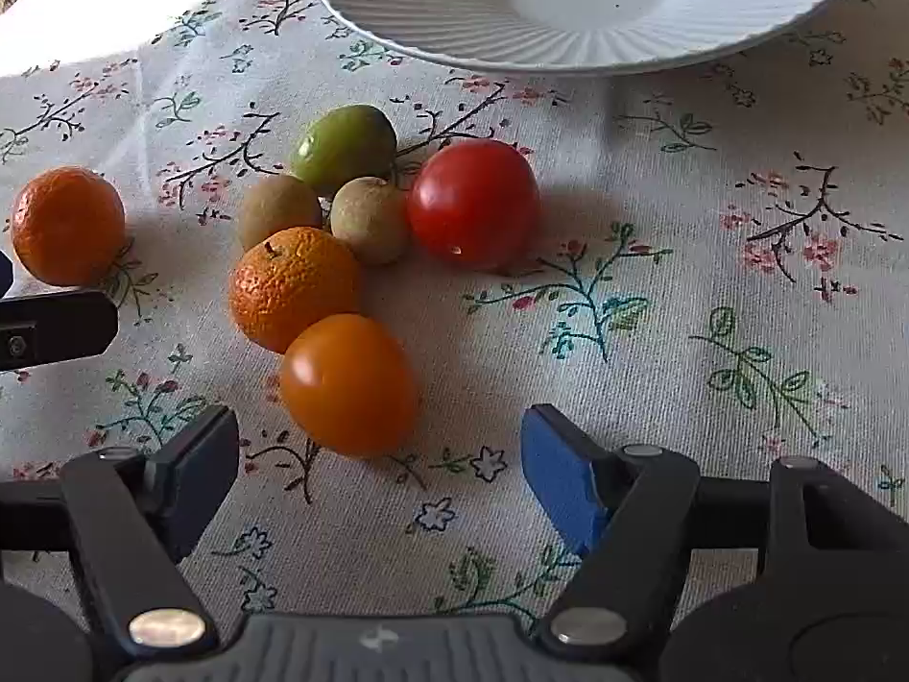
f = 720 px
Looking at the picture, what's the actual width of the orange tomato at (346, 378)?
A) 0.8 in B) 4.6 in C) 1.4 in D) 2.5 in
C)

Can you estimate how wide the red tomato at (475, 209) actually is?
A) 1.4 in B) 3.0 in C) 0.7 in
A)

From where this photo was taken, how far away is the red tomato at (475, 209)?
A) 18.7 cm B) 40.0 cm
A)

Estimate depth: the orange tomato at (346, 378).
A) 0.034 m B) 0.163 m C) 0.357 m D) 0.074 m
B)

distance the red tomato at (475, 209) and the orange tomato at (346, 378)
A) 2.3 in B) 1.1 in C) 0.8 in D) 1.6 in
A)

